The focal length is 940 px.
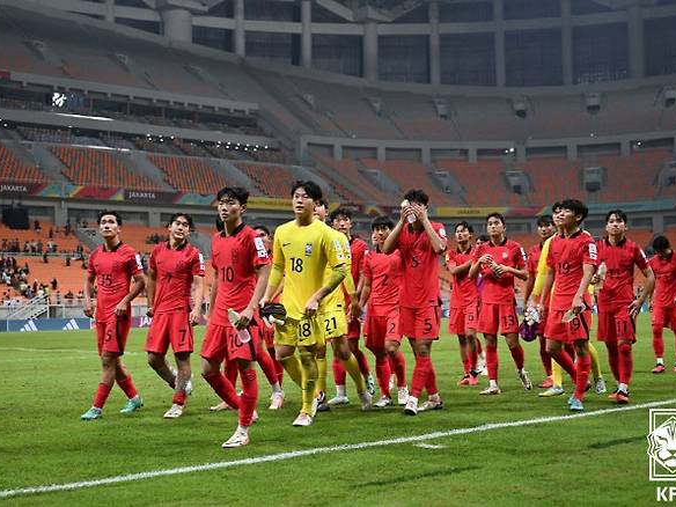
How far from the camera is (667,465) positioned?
7155 millimetres

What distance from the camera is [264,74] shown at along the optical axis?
79.8m

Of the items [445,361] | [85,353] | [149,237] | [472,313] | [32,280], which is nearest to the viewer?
[472,313]

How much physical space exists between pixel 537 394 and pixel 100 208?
5235 centimetres

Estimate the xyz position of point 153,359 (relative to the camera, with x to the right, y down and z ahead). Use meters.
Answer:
(-2.27, 1.30, 11.51)

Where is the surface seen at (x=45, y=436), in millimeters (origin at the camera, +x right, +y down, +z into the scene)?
(-3029, 1901, 9697)

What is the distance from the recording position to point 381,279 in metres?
12.4

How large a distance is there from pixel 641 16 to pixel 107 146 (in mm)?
45516

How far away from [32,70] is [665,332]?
49.4 meters

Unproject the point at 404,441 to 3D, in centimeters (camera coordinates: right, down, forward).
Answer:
(62, 176, 879)

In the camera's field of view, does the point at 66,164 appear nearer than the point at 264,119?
Yes

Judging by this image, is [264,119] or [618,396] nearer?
[618,396]

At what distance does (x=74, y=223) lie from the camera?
59284 millimetres

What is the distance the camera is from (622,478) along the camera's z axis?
6949 mm

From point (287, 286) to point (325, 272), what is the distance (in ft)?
1.50

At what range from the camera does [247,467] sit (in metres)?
7.65

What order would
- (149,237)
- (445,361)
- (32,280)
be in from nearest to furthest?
(445,361) < (32,280) < (149,237)

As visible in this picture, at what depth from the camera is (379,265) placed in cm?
1227

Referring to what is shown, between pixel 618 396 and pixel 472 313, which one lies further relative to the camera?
pixel 472 313

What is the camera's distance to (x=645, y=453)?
7.87 meters

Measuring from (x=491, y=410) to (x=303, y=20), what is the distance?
71.0m

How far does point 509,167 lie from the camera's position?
79.9 m

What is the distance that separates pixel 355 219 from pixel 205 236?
13.2m
